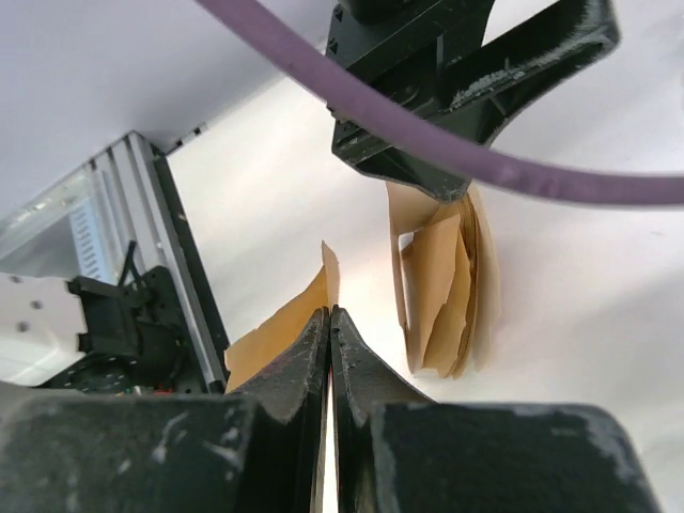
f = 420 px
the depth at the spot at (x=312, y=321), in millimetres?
About 125 millimetres.
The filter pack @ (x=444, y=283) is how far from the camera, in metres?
About 0.28 metres.
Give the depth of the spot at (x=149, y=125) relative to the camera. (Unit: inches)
About 23 inches.
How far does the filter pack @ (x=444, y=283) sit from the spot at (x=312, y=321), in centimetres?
About 17 centimetres.
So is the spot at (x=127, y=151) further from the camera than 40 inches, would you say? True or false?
False.
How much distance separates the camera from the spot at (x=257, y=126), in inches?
About 20 inches.
